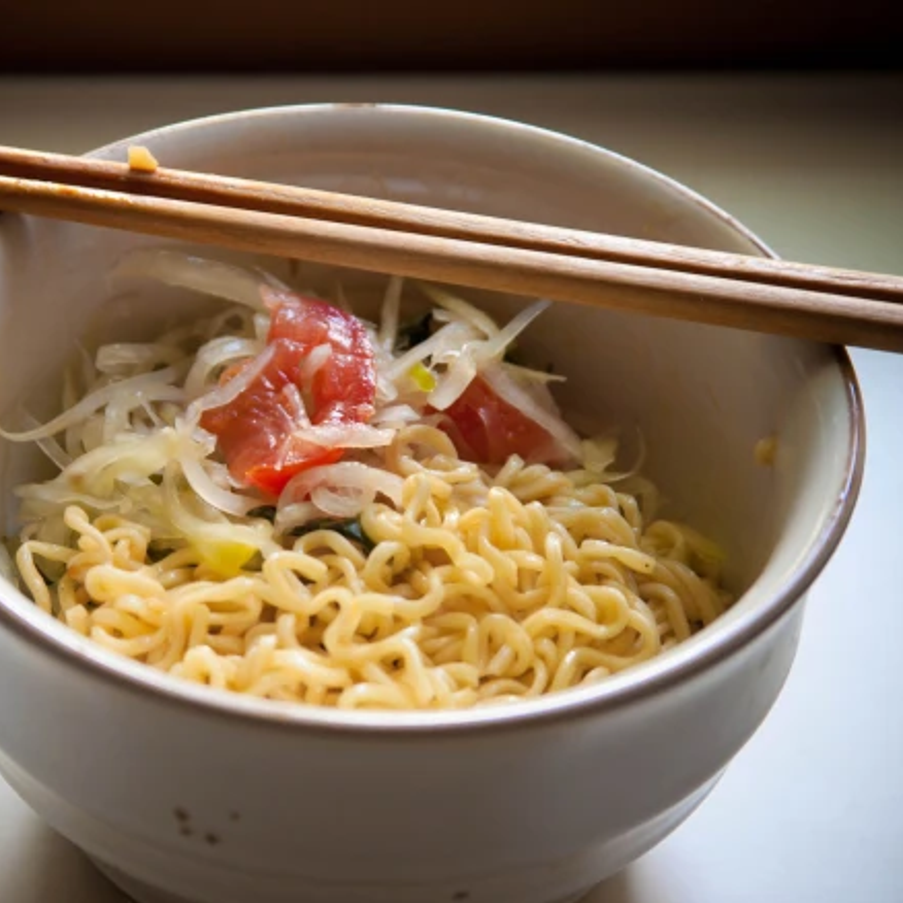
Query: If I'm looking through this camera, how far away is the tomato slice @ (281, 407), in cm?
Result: ~38.5 cm
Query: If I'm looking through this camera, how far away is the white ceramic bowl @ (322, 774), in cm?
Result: ~30.0 cm
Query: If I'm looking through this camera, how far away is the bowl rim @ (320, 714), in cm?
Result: ~29.7 cm
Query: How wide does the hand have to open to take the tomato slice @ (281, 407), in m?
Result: ~0.023 m
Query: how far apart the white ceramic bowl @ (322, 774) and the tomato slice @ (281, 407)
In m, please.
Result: ~0.103 m
